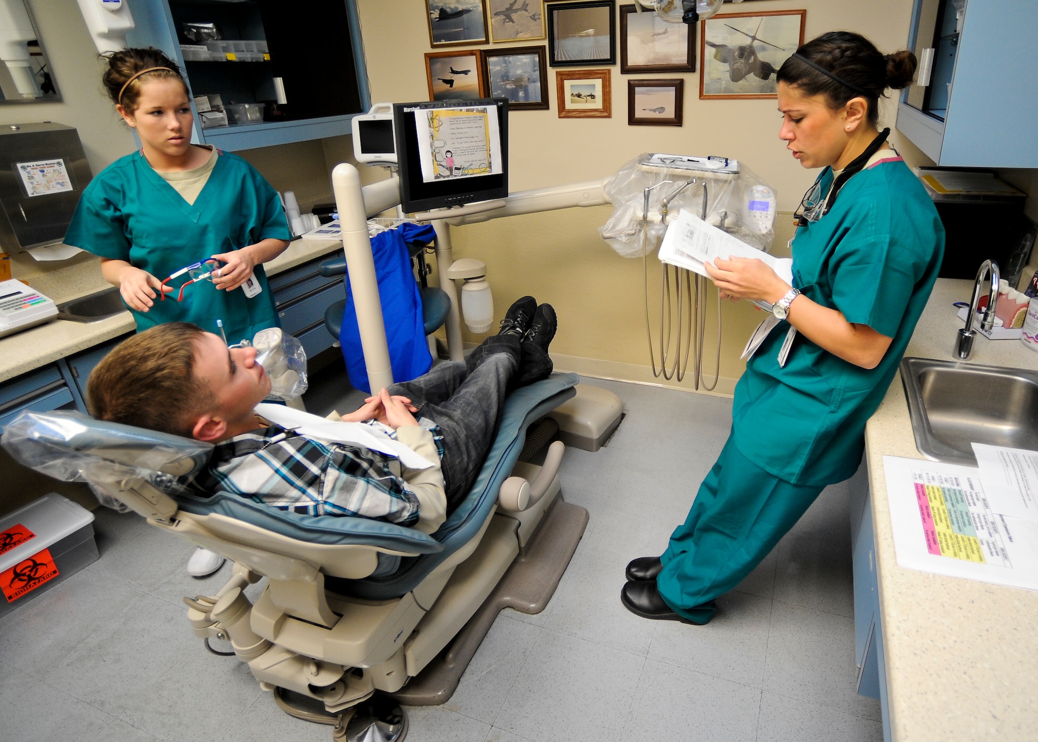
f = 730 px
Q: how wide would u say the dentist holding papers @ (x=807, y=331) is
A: 1.7 feet
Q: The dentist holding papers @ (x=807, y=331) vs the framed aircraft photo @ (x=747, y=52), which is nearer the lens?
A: The dentist holding papers
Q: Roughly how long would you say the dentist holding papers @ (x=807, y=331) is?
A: 4.8 feet
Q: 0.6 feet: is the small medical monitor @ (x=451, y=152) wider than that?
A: Yes
